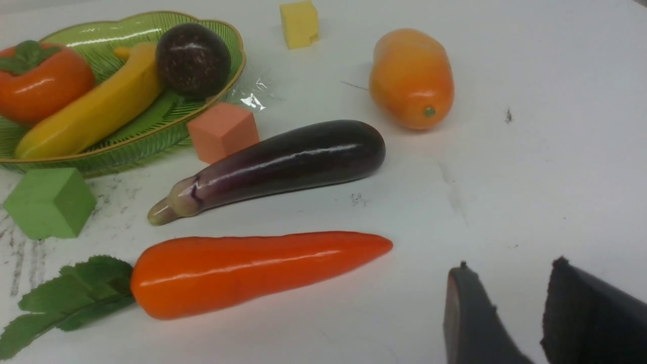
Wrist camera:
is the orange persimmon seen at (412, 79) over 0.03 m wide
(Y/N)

Y.

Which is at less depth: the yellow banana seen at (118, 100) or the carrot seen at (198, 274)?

The carrot.

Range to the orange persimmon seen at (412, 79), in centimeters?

33.6 cm.

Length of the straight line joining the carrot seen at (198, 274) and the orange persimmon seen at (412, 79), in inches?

8.0 in.

